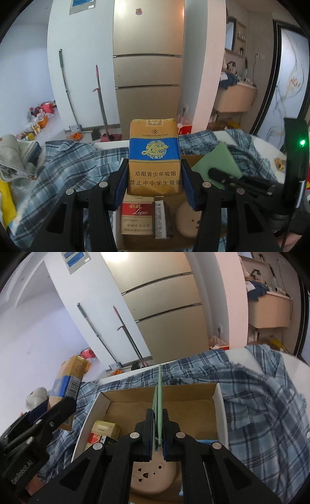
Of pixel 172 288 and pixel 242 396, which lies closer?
pixel 242 396

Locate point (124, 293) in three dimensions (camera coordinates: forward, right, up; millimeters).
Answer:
(652, -214, 619)

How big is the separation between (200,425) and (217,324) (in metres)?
1.324

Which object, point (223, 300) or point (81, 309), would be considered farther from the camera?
point (81, 309)

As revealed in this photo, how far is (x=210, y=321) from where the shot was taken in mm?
1238

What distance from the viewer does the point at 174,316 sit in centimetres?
76.8

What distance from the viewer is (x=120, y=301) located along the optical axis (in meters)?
1.096

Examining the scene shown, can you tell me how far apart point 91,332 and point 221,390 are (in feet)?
5.517

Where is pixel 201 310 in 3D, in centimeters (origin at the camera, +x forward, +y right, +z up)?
(70.5, 34.2, 51.7)

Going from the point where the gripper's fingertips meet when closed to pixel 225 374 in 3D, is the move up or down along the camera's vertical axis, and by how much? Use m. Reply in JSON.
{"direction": "up", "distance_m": 0.050}

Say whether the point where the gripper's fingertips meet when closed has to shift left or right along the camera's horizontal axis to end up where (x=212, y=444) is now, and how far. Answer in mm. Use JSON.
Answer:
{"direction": "right", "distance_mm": 39}

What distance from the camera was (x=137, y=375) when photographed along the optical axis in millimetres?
317

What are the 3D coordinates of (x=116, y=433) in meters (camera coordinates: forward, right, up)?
(0.198, -0.070, -0.096)

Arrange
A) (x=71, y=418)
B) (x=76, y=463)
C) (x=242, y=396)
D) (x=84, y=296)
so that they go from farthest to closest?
(x=84, y=296)
(x=242, y=396)
(x=71, y=418)
(x=76, y=463)

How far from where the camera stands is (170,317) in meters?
0.776

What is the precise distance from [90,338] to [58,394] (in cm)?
168.8

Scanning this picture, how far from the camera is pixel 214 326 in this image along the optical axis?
1.217 m

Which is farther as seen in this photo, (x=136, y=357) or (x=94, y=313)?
(x=136, y=357)

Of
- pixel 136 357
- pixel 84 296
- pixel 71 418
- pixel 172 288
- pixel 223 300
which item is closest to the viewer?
pixel 71 418

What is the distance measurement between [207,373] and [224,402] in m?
0.075

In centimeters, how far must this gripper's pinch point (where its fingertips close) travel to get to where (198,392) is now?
9.6

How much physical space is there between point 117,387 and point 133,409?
0.321 ft

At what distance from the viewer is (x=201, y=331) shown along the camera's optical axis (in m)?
0.836

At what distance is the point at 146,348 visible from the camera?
1.560 metres

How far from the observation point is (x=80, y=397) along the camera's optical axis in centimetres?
32.3

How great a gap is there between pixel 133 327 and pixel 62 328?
228.0 cm

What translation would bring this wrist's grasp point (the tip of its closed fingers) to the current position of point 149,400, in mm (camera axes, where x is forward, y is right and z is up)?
(102, -12, -1)
